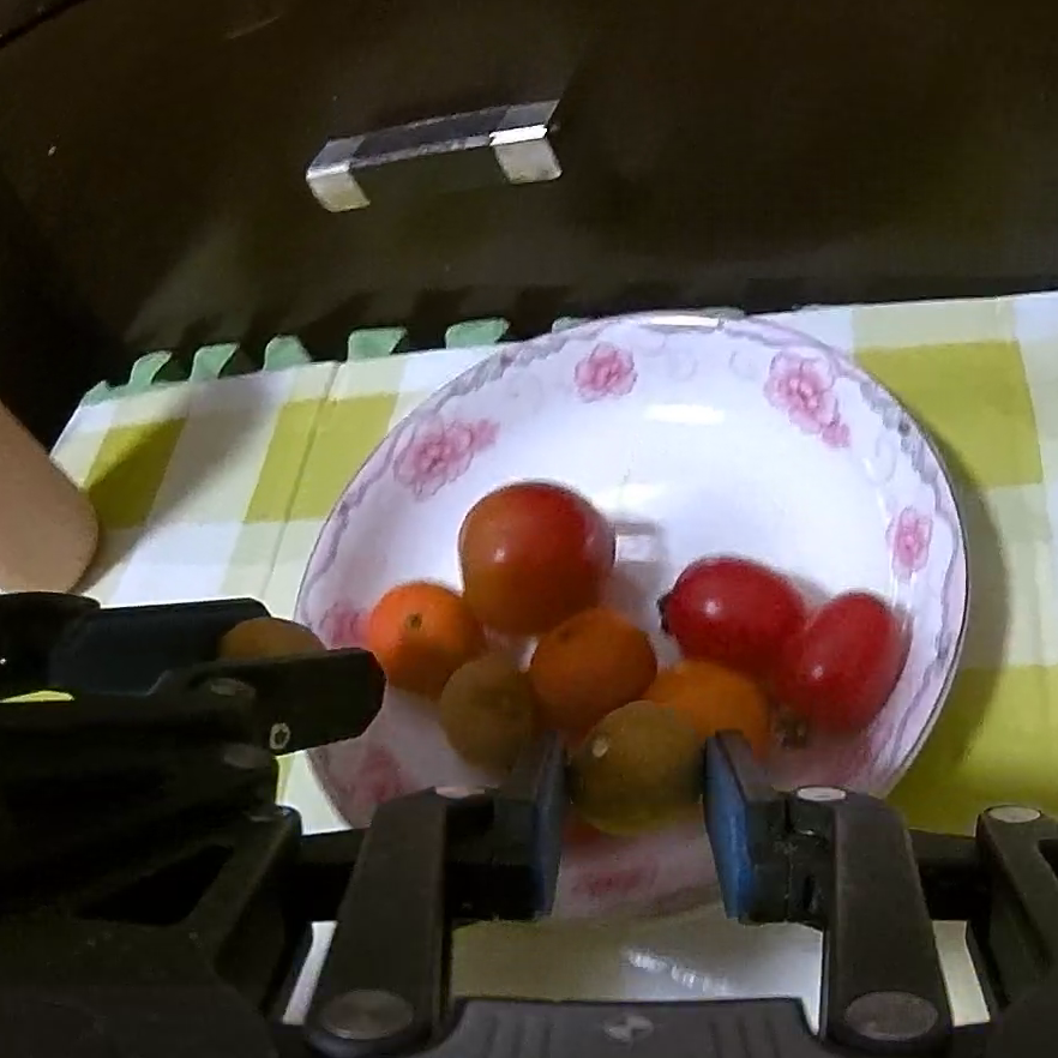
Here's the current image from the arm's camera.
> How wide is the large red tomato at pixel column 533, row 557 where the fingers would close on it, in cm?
approximately 4.2 cm
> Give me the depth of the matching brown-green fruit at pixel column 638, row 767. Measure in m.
approximately 0.137 m
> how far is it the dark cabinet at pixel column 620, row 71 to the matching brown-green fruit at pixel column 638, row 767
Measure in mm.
approximately 206 mm
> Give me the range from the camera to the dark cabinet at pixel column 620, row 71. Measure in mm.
approximately 243 mm
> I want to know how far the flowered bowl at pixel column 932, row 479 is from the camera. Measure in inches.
approximately 8.5 in
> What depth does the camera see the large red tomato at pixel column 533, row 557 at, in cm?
approximately 22.6 cm
